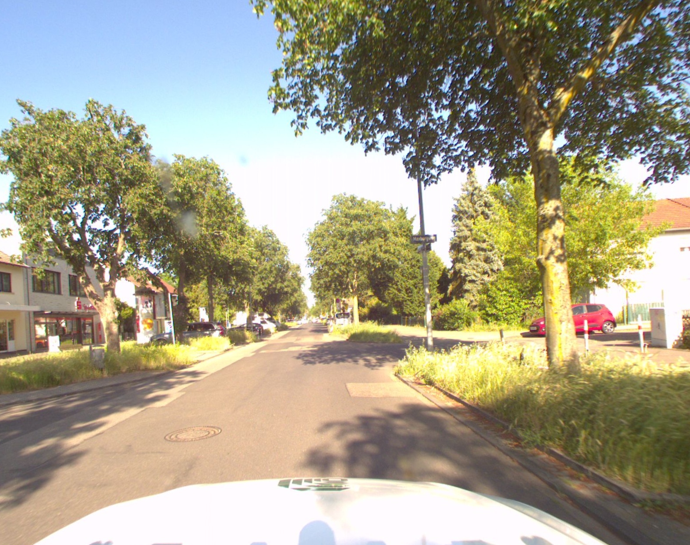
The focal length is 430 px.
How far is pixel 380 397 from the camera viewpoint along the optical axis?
811 cm

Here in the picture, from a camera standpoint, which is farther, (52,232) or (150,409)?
(52,232)

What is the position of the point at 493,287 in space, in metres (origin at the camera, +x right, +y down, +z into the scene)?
(8.70, 0.99, 26.47)

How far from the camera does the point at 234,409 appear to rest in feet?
23.1

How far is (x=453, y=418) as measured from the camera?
6304 mm

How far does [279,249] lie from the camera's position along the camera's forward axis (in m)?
51.2

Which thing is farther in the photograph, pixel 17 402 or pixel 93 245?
pixel 93 245

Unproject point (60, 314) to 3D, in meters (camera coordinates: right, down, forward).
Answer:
(-22.12, 3.12, 31.29)

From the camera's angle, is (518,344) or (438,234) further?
(438,234)

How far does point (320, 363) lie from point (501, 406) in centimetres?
867

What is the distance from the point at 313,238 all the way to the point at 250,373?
2507 cm

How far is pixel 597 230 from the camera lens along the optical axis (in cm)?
2205

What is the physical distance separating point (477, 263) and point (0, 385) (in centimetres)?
4059

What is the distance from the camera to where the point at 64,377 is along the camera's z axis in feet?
37.6

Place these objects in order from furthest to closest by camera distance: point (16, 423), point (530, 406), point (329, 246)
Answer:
1. point (329, 246)
2. point (16, 423)
3. point (530, 406)

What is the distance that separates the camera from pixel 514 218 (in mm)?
27678

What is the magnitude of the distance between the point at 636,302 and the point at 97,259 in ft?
91.1

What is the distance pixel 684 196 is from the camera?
35.2 m

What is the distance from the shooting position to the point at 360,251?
1270 inches

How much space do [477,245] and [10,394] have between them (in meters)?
41.4

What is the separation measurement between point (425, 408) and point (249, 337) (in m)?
27.3

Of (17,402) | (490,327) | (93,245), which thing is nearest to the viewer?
(17,402)

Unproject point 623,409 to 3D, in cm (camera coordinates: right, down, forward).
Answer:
(269, 132, 432)
